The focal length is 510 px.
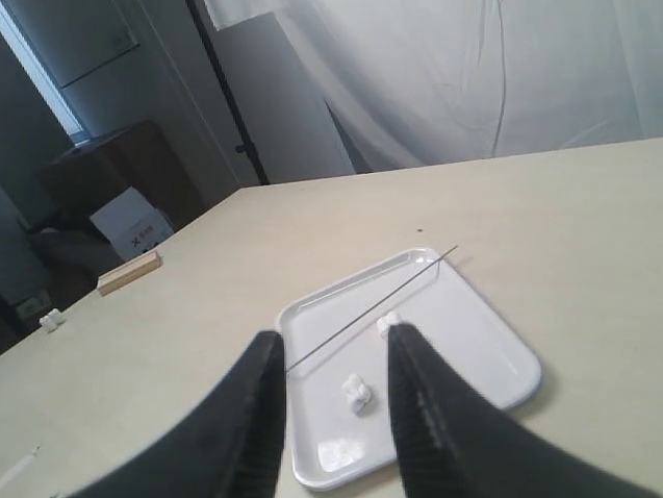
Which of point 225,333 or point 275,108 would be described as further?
point 275,108

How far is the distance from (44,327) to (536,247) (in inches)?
31.02

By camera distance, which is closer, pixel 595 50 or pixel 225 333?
pixel 225 333

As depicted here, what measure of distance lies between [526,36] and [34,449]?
0.82 metres

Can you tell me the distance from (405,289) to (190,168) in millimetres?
1678

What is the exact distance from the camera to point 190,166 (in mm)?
2036

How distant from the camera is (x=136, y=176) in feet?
6.50

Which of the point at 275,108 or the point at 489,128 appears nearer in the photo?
the point at 489,128

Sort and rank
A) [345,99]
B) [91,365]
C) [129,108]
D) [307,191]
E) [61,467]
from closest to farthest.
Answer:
[61,467], [91,365], [307,191], [345,99], [129,108]

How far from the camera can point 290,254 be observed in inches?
29.17

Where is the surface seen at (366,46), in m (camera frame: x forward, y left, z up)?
(0.967, -0.068, 0.387)

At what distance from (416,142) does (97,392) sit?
722 millimetres

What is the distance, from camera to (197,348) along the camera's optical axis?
24.15 inches

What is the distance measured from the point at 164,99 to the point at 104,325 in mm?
1295

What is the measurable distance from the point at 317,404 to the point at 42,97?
242.6cm

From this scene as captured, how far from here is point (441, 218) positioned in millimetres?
645

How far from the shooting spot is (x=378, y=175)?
2.914ft

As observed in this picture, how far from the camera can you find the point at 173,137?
1986mm

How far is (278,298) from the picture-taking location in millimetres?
640

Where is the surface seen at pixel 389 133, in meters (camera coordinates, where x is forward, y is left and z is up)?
(1.096, -0.126, 0.248)

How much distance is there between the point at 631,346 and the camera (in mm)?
362

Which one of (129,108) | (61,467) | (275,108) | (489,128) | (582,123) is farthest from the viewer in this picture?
(129,108)

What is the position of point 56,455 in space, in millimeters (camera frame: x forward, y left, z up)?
(538, 281, -211)
